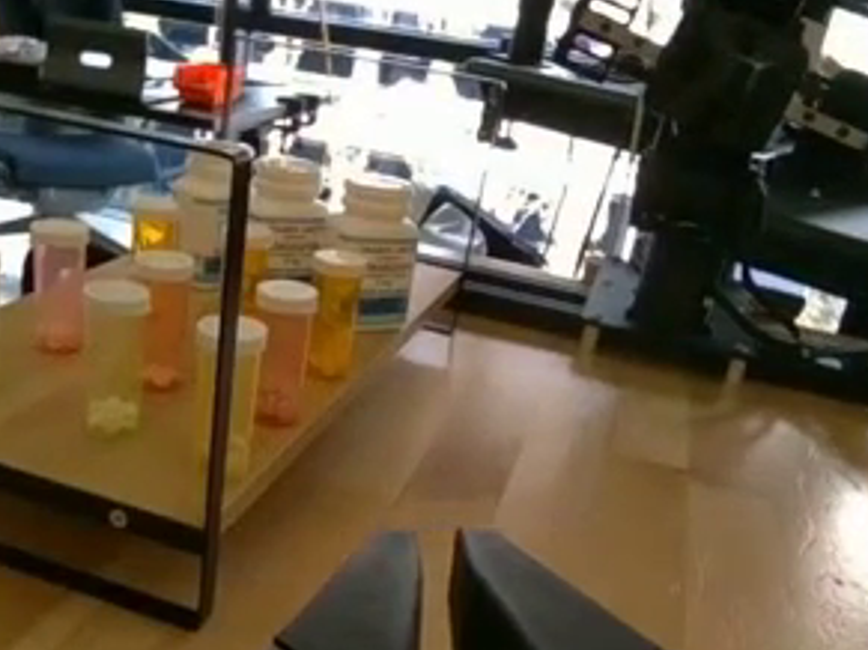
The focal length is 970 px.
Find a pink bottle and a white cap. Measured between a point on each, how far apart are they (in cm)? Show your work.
Pink bottle: at (58, 237), depth ≈ 45.8 cm
White cap: at (284, 296), depth ≈ 41.7 cm
Gap across the image ≈ 11.5 cm
Depth gap = 45.8 - 41.7 = 4.1 cm
Straight-line distance = √(gap across the image² + depth gap²) = √(11.5² + 4.1²) = 12.2 cm
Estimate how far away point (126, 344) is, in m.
0.400
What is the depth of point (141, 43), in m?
2.063
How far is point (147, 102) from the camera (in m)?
2.087
